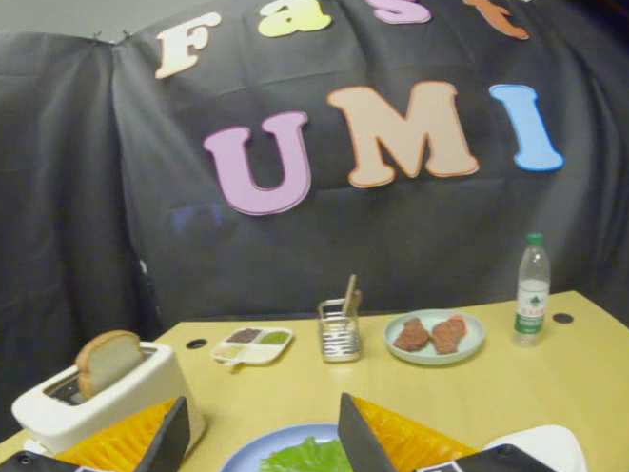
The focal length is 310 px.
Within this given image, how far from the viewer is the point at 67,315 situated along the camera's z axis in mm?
647

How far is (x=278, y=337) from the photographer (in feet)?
2.224

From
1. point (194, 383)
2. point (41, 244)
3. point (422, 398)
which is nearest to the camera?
point (422, 398)

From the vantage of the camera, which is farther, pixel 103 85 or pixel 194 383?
pixel 103 85

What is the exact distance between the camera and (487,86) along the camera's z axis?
2.506 ft

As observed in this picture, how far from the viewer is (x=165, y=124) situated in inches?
37.24

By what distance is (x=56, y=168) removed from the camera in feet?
2.227

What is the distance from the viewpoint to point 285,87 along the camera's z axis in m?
0.876

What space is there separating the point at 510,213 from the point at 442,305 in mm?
384

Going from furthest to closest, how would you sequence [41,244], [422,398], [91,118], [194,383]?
[91,118] → [41,244] → [194,383] → [422,398]

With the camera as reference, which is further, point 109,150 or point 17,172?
point 109,150

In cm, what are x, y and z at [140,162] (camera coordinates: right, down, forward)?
(-58.0, -31.5, 93.0)

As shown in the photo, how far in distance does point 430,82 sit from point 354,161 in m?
0.398

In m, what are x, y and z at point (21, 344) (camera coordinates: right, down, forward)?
(-0.731, 0.283, 0.474)

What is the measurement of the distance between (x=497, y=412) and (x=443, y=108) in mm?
870

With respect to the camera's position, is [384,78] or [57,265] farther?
[384,78]

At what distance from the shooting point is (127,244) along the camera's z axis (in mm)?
925

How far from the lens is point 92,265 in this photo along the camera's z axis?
778 mm

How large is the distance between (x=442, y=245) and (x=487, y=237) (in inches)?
5.85

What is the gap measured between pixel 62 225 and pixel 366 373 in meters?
0.907

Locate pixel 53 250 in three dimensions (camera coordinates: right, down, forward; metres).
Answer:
(-0.717, 0.015, 0.648)

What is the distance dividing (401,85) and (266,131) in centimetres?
44.6

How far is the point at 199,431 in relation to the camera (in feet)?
1.082
